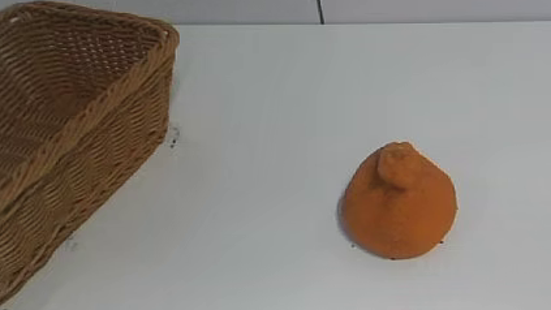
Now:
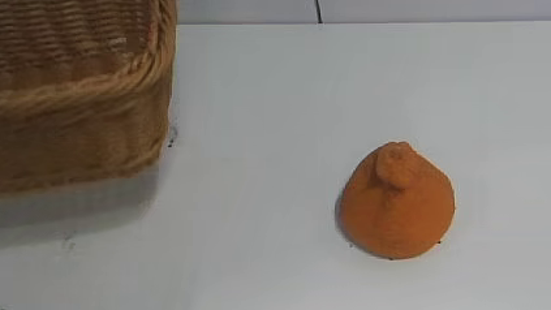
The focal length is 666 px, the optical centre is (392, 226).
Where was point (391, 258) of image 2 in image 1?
[393, 258]
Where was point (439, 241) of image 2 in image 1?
[441, 241]
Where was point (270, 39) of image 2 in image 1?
[271, 40]
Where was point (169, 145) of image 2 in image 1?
[172, 144]
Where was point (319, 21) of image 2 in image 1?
[321, 21]
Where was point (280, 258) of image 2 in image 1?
[281, 258]
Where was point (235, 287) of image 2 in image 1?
[236, 287]
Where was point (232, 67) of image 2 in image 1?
[233, 67]
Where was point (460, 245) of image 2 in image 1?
[462, 245]
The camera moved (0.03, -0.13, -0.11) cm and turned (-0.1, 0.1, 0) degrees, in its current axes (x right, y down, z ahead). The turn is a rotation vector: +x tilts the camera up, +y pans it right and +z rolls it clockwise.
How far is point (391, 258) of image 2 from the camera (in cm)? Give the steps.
Match in image 1: (393, 258)
Lens distortion: small
Without the rotation = (393, 258) rotated by (0.1, -0.1, 0) degrees = (392, 257)
Disparity in x = 392 - 391 = 1 px, too small to triangulate
Depth: about 46.6 cm
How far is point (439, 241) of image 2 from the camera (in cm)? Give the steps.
Match in image 1: (441, 241)
Lens distortion: small
Without the rotation = (441, 241) rotated by (0.1, -0.1, 0) degrees = (440, 240)
Disparity in x = 440 - 439 = 1 px, too small to triangulate
Depth: about 47.5 cm
